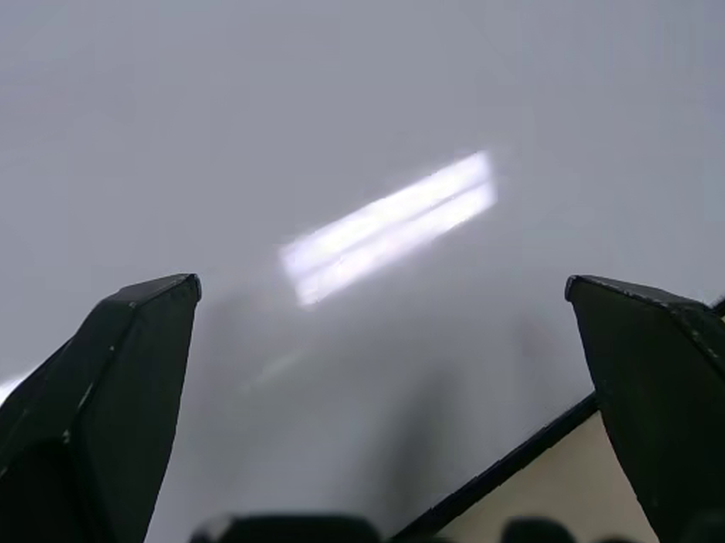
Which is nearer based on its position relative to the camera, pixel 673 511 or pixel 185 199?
pixel 673 511

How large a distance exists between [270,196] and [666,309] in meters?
0.089

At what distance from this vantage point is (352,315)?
0.428 ft

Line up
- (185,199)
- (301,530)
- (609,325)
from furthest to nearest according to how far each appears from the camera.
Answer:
1. (185,199)
2. (609,325)
3. (301,530)

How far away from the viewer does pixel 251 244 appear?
0.129 m

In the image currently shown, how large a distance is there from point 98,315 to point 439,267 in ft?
0.280

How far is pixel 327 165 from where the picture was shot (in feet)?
0.463

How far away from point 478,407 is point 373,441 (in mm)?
26

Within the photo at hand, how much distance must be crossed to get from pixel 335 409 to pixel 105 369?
2.57 inches

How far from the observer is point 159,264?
4.78 inches

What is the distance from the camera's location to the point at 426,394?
129 millimetres

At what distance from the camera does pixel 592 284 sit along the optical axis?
0.326 ft

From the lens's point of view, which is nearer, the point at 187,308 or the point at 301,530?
the point at 301,530

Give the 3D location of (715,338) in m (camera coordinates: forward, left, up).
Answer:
(0.072, -0.045, -0.008)

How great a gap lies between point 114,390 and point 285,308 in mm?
62

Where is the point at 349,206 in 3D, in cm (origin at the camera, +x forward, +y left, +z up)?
(13.9, 0.3, 1.6)

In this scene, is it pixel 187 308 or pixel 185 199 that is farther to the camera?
pixel 185 199

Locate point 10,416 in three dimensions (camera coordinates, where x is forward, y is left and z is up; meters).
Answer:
(0.060, 0.038, -0.016)

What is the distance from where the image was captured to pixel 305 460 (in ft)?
0.384

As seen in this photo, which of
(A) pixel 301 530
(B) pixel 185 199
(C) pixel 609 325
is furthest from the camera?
(B) pixel 185 199

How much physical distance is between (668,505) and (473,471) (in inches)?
2.15

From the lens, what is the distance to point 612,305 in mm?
92

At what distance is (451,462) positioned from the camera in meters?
0.127
